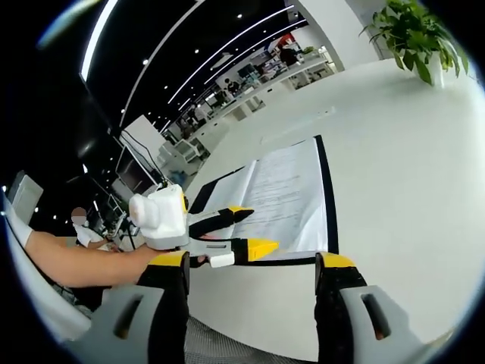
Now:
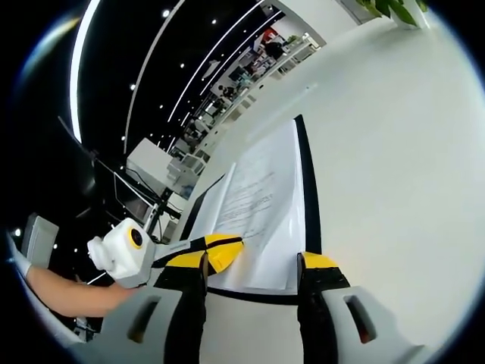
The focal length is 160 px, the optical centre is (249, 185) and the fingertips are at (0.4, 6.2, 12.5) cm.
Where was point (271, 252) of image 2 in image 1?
[299, 240]
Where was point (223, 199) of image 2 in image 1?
[246, 189]
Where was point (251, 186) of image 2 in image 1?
[278, 182]
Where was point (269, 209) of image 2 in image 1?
[299, 202]
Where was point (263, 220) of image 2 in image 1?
[294, 208]
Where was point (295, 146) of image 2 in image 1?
[317, 161]
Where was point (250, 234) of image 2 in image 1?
[282, 217]
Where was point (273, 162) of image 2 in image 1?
[298, 168]
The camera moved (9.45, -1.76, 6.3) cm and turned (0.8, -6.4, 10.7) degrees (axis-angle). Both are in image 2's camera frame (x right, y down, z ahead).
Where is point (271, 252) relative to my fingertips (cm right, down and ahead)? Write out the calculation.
Same point in image 1: (299, 240)
Lens distortion: too large to triangulate
Estimated depth ≈ 14.5 cm
Right of the camera ≈ 2.2 cm
Down from the camera ≈ 6.5 cm
Offset = (right, down, depth) - fingertips = (2.2, 6.5, 14.5) - (0.4, 6.2, 12.5) = (1.8, 0.3, 2.0) cm
Between the fingers? no
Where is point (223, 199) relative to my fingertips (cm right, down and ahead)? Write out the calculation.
Same point in image 1: (246, 189)
Lens distortion: small
Without the rotation = (246, 189) rotated by (-0.8, 6.4, -10.7) degrees = (265, 190)
Shift in x = 265 - 223 = 42 px
Pixels from centre = 265 - 249 = 16 px
Depth = (focal length * move right - pixels from centre * move ahead) / shift = (160 * 9.45 - 16 * 6.3) / 42 = (1512 - 100.8) / 42 = 1411.2 / 42 = 33.6 cm
Right of the camera = (x - centre x) * depth / focal length = (223 - 249) * 33.6 / 160 = -5.5 cm
Down from the camera = (y - centre y) * depth / focal length = (199 - 185) * 33.6 / 160 = 2.9 cm
Offset = (right, down, depth) - fingertips = (-5.5, 2.9, 33.6) - (0.4, 6.2, 12.5) = (-5.9, -3.3, 21.1) cm
Between the fingers? no
